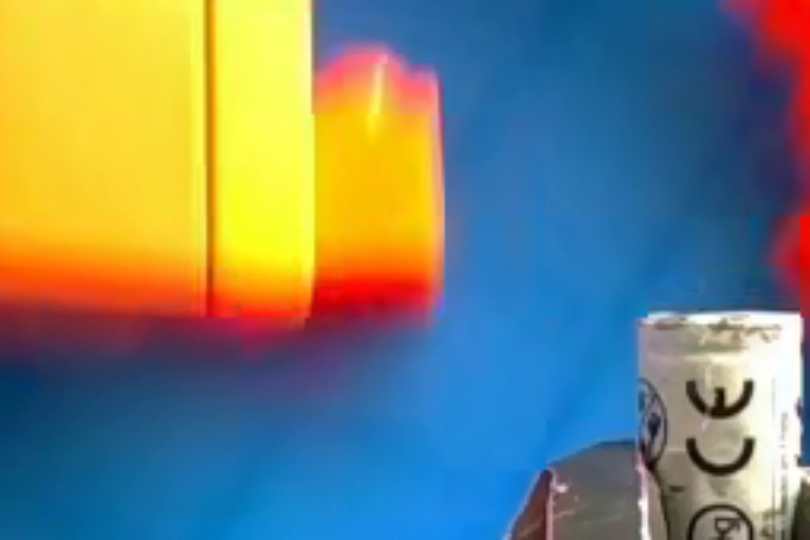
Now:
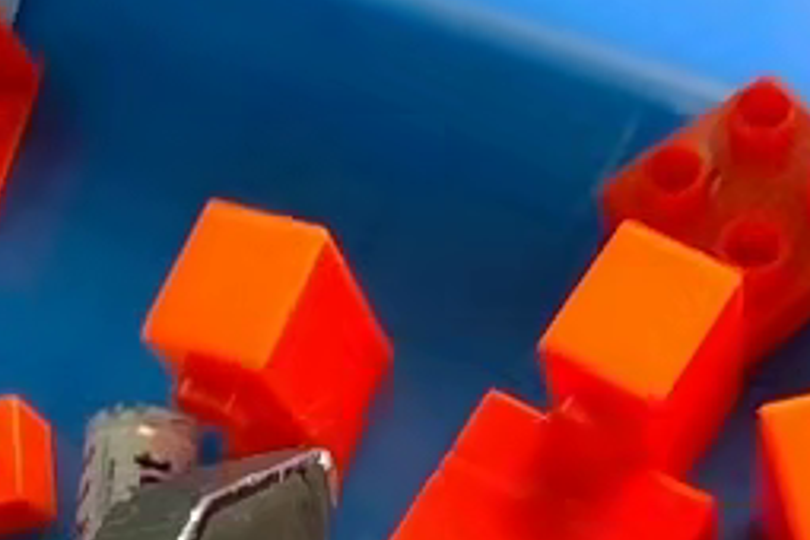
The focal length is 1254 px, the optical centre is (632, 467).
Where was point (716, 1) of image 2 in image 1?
out of view
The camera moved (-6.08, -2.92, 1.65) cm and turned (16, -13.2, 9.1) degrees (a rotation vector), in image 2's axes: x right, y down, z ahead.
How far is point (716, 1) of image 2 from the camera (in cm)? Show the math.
Match in image 1: out of view, so can't triangulate
Depth by eye ≈ 16.7 cm
